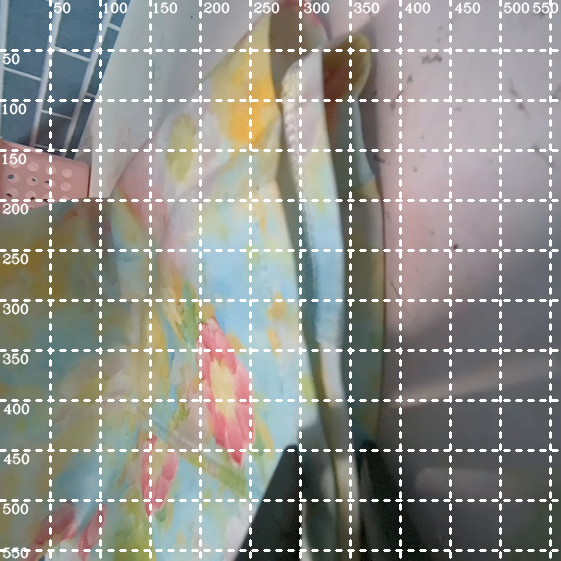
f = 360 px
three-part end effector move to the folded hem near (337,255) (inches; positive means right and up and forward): (+0, +2, +1)
